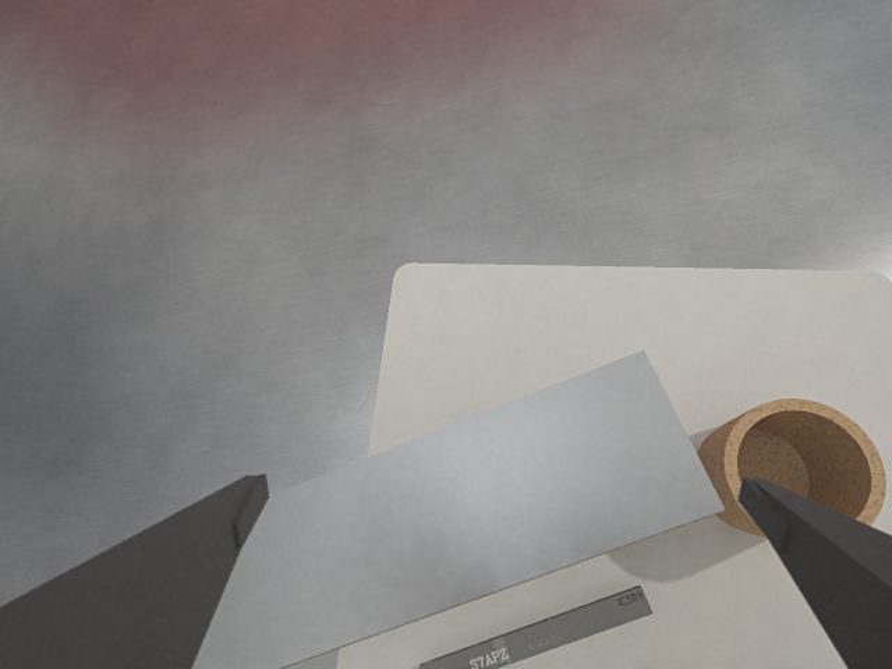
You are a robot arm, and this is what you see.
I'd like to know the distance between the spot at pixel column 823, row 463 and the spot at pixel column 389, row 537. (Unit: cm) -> 19 cm
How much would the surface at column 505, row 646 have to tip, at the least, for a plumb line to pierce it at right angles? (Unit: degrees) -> 1°
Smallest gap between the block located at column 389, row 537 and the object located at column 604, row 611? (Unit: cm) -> 3 cm
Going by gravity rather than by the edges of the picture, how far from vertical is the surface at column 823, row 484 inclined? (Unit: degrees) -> 2°
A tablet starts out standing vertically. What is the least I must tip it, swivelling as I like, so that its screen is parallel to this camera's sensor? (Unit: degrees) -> 69°
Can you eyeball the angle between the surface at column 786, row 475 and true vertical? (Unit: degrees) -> 90°
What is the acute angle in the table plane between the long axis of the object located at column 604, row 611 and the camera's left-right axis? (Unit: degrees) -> 20°
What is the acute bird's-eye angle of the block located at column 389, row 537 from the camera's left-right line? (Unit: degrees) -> 19°
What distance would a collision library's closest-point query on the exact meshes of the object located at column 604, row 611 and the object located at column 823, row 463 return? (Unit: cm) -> 5 cm
